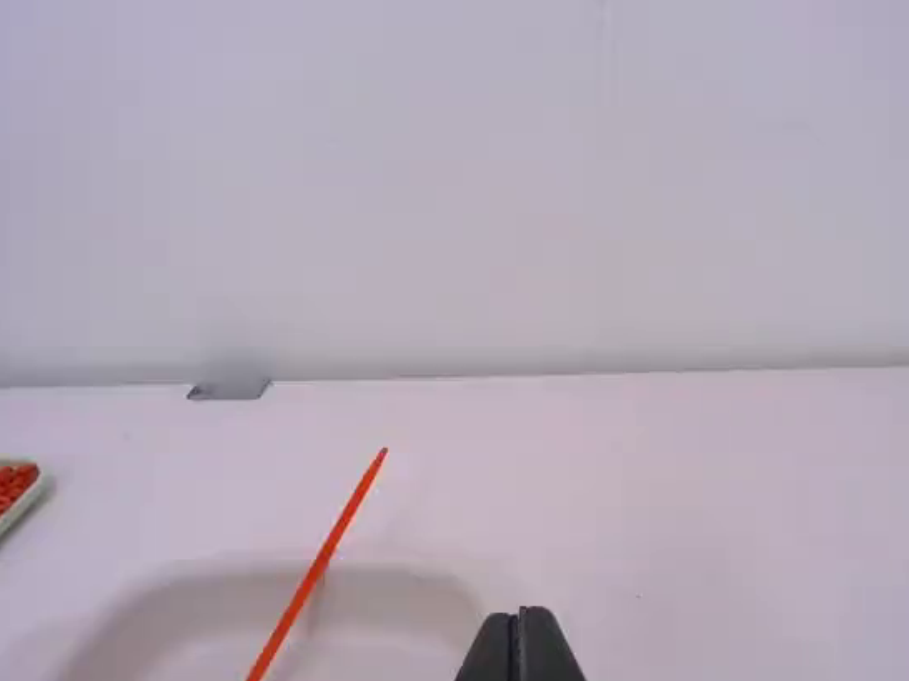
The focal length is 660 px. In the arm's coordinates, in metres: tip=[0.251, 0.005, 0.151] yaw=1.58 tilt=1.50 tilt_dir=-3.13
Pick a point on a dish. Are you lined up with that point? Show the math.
Dish: pixel (85, 666)
Spot straight below the gripper: below the picture
Error right in the picture ≈ -0.195 m
Error up in the picture ≈ 0.123 m
Picture right, in the arm's axes = (cos(yaw), sin(yaw)) = (cos(1.58), sin(1.58)) = (-0.009, 1.000)
Picture up, in the arm's axes = (-sin(yaw), cos(yaw)) = (-1.000, -0.009)
Move = error right · picture right + error up · picture up = -0.195 · (-0.009, 1.000) + 0.123 · (-1.000, -0.009) = (-0.121, -0.196) m
Target = tip + move = (0.251, 0.005) + (-0.121, -0.196) = (0.130, -0.191) m
Length of the move = √((-0.121)² + (-0.196)²) = 0.230 m
Lined up (within 0.02 m)? 0.230 ≥ 0.02, so no
